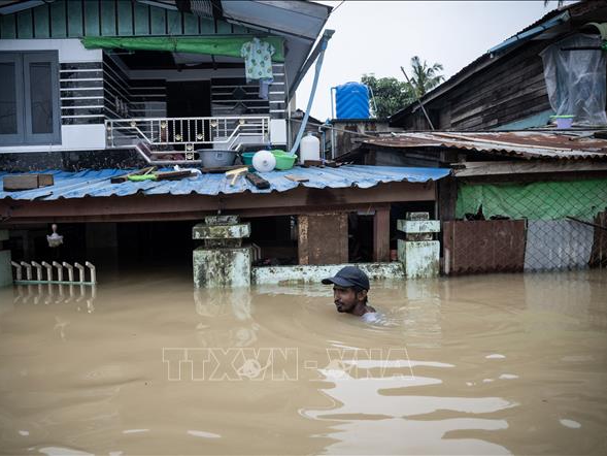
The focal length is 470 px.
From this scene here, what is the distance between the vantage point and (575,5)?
9.96 m

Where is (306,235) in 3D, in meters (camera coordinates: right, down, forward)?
(0.05, 0.13, 7.68)

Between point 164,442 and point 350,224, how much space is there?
851 cm

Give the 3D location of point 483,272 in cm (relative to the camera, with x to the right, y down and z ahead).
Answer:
(302, 75, 801)

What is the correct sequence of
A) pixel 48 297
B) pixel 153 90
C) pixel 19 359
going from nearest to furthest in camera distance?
pixel 19 359
pixel 48 297
pixel 153 90

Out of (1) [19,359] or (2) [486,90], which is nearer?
(1) [19,359]

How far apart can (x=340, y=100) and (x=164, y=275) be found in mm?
12400

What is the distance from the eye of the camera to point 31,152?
32.3ft

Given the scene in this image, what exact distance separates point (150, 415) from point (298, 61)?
10699 mm

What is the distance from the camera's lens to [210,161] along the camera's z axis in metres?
9.33

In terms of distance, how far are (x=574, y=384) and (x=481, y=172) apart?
194 inches

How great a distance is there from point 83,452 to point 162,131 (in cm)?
891

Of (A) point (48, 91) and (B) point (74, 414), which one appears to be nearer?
(B) point (74, 414)

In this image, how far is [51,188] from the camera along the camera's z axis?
7.30m

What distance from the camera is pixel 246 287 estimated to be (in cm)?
717

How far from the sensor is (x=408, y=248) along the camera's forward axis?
772 centimetres

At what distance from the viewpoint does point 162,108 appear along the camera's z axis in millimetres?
13181

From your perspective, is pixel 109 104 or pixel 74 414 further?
pixel 109 104

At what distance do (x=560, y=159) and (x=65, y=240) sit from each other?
37.1 feet

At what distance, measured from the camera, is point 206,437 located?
9.42ft

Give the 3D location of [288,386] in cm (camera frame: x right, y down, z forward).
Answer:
(-12, 120, 358)

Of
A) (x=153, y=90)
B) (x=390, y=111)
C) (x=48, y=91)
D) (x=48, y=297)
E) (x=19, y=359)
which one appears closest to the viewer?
(x=19, y=359)

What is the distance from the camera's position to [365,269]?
25.0ft
